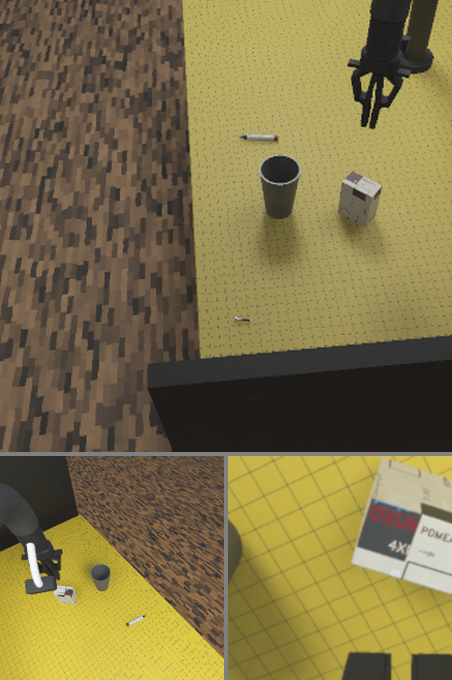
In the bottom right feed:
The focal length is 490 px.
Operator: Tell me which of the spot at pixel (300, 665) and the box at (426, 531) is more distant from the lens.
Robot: The spot at pixel (300, 665)
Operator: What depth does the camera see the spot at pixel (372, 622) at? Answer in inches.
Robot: 13.6 inches
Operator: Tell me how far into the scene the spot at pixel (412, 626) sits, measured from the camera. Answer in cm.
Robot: 34.4 centimetres
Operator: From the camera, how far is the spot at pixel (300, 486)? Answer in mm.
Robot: 311 millimetres
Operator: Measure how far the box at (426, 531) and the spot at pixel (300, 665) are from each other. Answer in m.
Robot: 0.185 metres
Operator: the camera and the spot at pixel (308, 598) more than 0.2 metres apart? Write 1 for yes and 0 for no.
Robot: 1
